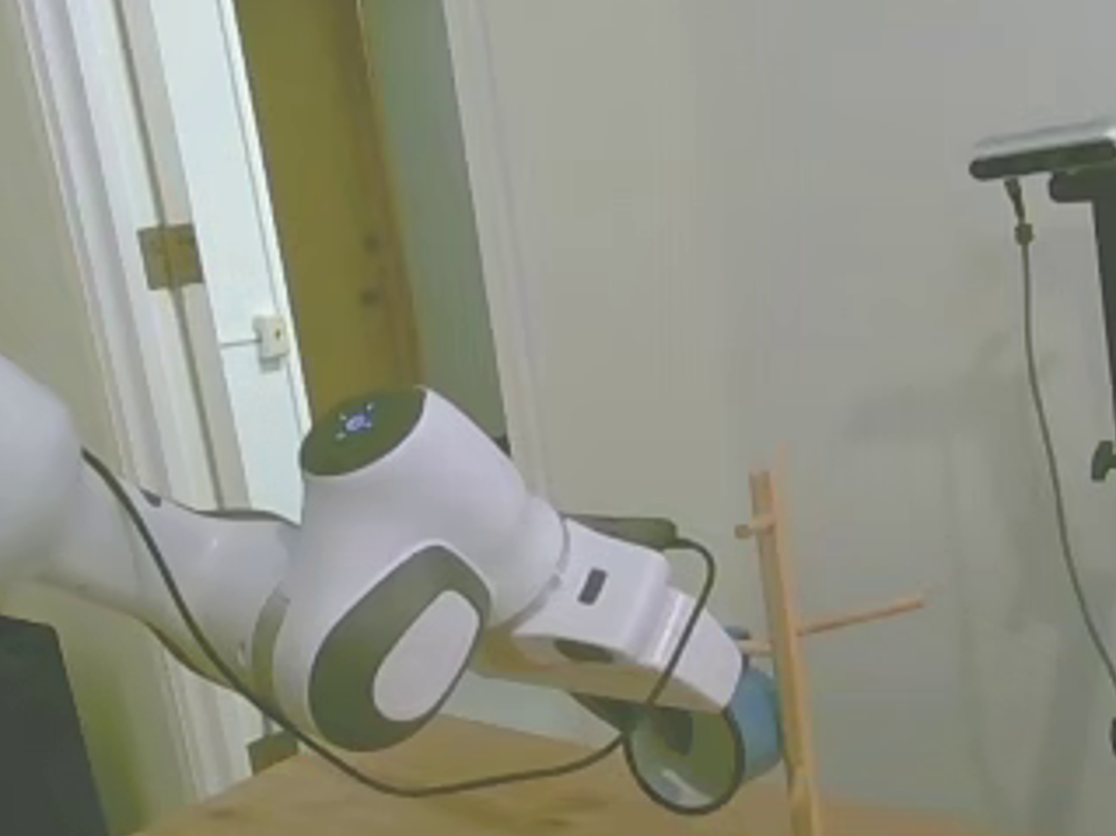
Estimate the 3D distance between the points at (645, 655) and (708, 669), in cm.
4.3
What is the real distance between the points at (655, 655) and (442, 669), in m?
0.124
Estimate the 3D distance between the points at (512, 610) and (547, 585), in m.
0.023
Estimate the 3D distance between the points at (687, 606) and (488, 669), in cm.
17.7
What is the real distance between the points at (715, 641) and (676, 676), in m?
0.035
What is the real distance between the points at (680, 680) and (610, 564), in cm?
7.4
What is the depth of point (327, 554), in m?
0.660
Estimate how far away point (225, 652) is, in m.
0.701
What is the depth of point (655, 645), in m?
0.744
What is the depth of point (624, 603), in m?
0.734
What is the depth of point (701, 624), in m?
0.760
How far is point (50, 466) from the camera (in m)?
0.523
